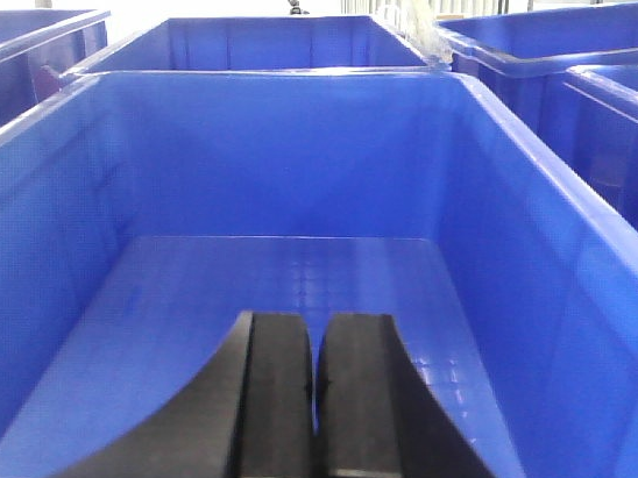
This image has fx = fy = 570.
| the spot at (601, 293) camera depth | 241 millimetres. |
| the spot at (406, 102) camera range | 496 millimetres. |
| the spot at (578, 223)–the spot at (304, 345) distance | 195 millimetres. |
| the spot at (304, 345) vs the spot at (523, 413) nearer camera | The spot at (304, 345). |
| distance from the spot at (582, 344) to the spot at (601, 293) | 29 millimetres. |
